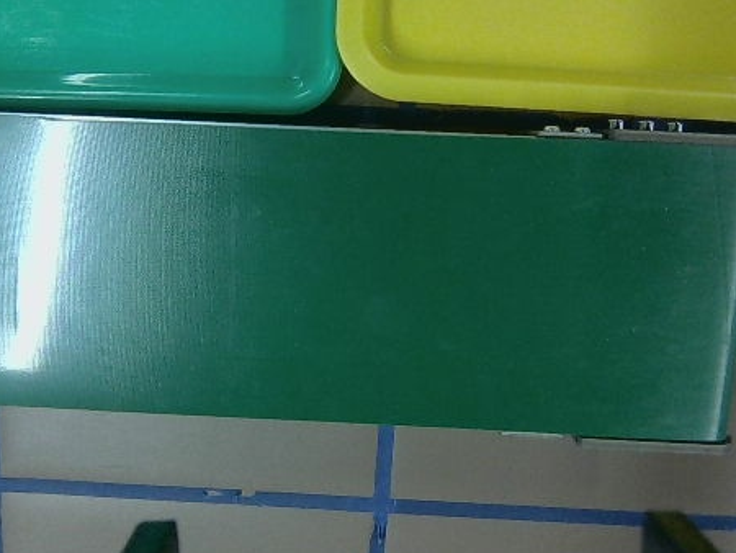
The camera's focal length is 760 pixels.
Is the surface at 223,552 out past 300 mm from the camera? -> Yes.
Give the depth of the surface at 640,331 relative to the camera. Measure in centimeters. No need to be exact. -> That's 39 cm.
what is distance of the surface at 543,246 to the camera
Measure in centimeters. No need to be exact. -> Around 38 cm.
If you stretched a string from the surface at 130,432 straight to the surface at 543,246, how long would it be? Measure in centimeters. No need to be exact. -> Somewhere around 28 cm.
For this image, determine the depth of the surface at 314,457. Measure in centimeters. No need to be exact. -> Its depth is about 48 cm.
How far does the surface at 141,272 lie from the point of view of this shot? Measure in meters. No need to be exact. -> I'd say 0.38 m.
